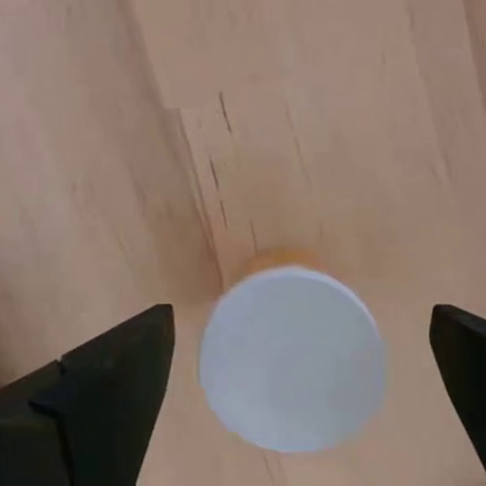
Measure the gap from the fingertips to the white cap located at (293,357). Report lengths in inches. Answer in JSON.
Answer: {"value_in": 0.5}
